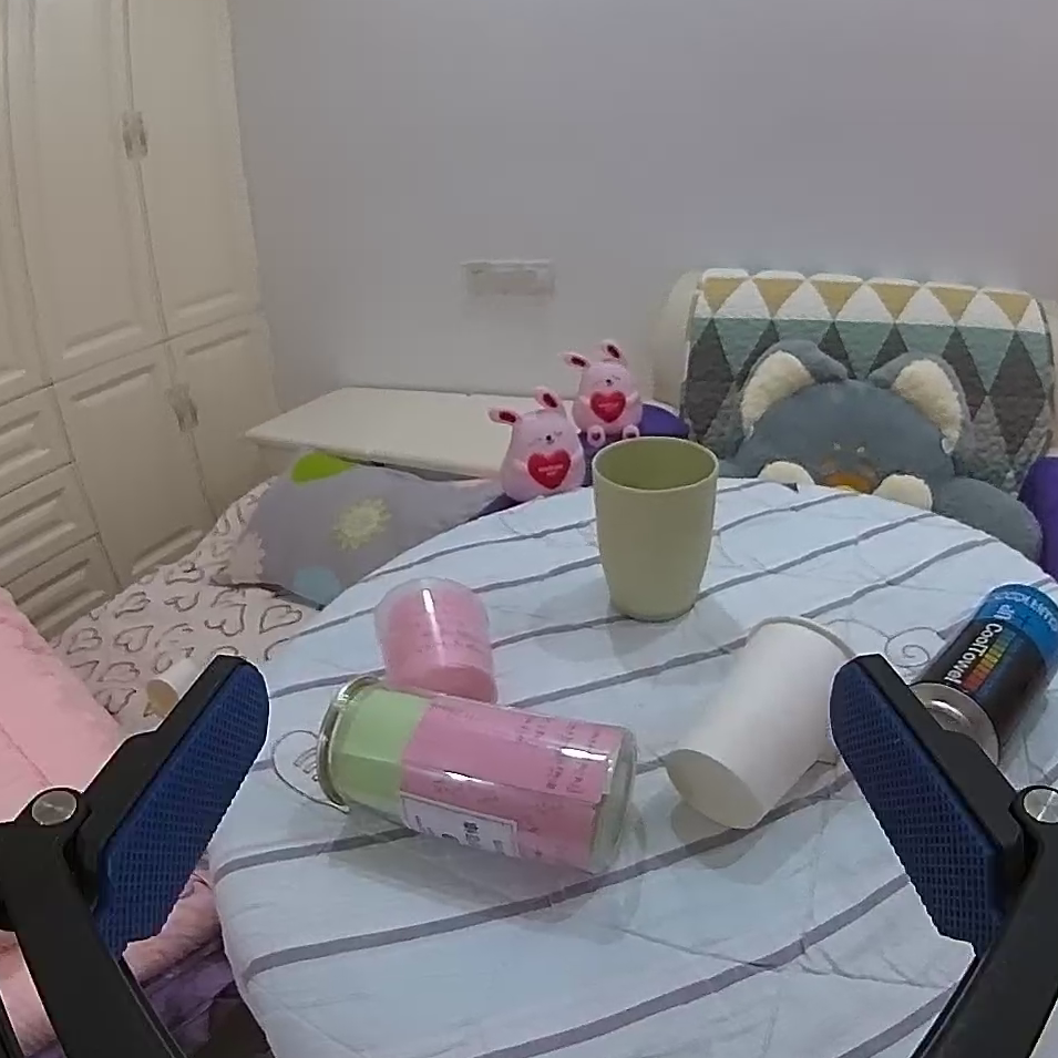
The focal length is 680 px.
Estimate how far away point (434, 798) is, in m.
0.258
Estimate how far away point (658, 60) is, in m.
1.205
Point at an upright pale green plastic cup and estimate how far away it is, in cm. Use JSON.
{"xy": [655, 525], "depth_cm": 40.2}
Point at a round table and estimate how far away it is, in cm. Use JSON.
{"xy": [562, 974], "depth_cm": 21.4}
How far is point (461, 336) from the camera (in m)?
1.729
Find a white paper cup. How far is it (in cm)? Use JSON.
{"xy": [755, 729], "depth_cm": 26.9}
